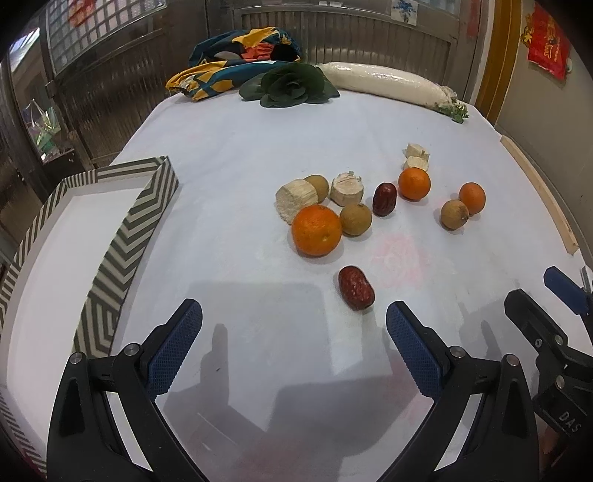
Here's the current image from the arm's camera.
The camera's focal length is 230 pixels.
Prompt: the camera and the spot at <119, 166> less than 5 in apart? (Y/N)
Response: N

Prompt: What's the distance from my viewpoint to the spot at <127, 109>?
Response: Somewhere near 22.4 in.

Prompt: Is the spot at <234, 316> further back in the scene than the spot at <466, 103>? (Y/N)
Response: N

